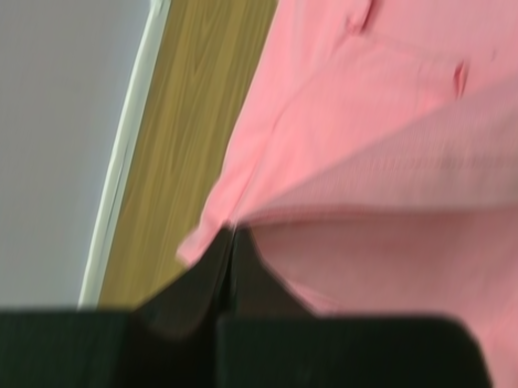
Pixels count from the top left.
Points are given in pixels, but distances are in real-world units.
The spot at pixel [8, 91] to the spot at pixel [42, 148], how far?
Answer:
6.6 cm
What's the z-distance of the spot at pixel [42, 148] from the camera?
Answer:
44.1 cm
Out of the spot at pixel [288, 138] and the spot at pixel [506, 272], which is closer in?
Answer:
the spot at pixel [506, 272]
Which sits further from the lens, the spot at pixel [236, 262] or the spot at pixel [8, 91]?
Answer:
the spot at pixel [8, 91]
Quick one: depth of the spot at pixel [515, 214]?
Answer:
21.6 cm
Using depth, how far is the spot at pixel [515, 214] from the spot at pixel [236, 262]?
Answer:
17.2 cm
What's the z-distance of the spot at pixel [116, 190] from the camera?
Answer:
48.4 cm
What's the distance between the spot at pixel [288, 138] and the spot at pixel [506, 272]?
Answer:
16.5 cm
